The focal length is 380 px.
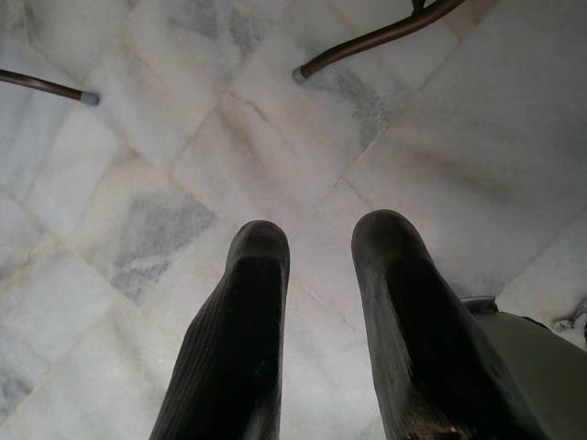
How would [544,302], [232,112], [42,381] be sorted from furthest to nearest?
[42,381] → [232,112] → [544,302]

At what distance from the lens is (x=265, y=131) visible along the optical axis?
670mm

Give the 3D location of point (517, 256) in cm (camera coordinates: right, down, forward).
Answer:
(34.6, 5.8, 58.2)

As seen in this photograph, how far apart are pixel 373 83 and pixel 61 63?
25.83 inches

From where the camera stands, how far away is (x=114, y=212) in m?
0.737

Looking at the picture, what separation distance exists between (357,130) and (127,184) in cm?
45.2

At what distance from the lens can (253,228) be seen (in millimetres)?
99

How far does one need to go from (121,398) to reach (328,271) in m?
0.486

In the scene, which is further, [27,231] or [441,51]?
[27,231]

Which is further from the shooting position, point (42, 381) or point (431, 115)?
point (42, 381)

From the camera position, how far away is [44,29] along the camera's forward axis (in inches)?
31.74

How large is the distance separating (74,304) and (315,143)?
22.98 inches

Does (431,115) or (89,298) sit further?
(89,298)

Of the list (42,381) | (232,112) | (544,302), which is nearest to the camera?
(544,302)

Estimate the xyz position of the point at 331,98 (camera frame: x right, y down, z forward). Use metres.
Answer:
(0.060, -0.209, 0.646)

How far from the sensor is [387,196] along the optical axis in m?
0.624

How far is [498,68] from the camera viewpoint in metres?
0.590

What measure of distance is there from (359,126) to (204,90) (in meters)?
0.298

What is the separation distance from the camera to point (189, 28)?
0.703 meters

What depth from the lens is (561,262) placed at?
0.568 meters

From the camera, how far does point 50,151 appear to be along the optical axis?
781 mm

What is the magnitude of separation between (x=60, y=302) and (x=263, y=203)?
479 millimetres

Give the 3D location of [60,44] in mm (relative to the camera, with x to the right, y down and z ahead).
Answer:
(-506, -375, 793)
